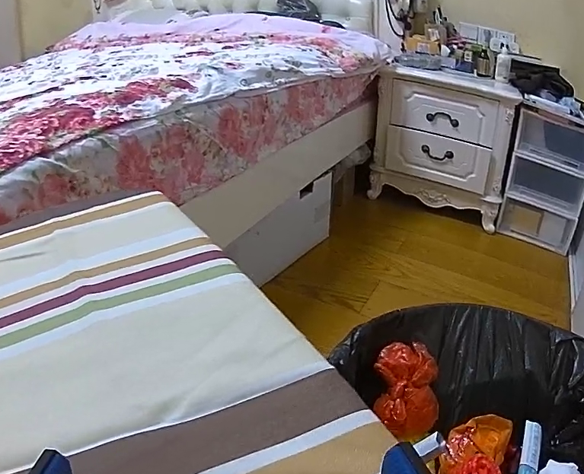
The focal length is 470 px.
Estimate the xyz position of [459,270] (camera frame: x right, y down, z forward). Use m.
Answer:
(0.559, 0.092, 1.488)

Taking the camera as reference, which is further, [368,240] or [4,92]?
[368,240]

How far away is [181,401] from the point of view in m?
0.194

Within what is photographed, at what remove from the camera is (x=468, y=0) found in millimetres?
1767

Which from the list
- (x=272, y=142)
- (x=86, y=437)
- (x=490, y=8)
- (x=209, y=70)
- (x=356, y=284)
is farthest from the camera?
(x=490, y=8)

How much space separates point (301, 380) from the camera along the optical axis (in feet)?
0.687

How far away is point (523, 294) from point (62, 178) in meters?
1.359

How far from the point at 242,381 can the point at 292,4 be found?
2091 millimetres

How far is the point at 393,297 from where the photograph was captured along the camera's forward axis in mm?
1336

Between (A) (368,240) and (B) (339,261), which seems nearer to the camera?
(B) (339,261)

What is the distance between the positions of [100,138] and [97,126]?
0.025 m

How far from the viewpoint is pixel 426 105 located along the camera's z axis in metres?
1.645

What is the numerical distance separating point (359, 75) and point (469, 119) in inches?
16.90

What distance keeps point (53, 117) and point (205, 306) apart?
0.575 meters

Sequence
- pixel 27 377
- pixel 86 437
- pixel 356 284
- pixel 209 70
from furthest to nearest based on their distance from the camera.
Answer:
pixel 356 284, pixel 209 70, pixel 27 377, pixel 86 437

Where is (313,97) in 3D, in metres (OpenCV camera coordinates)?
(0.067, -0.394, 1.278)

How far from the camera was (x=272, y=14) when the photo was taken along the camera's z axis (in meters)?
2.025

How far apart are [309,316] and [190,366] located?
1.047 m

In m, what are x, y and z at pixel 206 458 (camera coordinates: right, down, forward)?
(-0.033, 0.087, 0.168)

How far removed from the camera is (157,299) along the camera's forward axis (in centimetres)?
26.0

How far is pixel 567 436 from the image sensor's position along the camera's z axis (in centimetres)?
31.8

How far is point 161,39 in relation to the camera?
1.828 metres

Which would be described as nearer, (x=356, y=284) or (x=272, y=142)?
(x=272, y=142)
